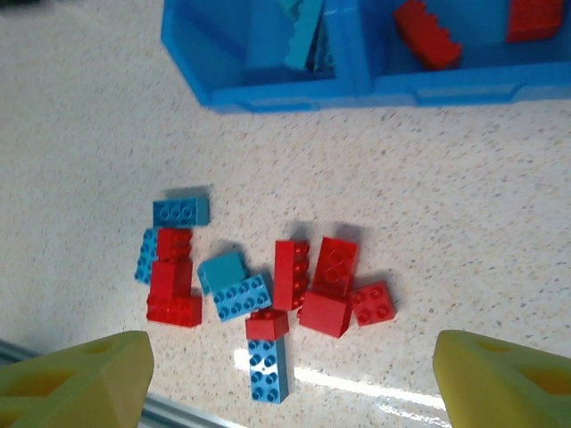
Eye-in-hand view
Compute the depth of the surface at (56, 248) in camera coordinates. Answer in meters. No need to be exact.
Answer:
0.50
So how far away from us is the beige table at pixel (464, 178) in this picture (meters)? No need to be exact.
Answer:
0.29
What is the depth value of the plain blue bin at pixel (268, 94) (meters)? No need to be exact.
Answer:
0.31
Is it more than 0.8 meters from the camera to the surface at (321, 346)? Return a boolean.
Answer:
false
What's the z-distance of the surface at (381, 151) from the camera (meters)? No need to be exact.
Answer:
0.32
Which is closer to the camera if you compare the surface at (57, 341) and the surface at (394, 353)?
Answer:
surface at (394, 353)
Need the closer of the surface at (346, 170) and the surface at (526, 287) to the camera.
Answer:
surface at (526, 287)
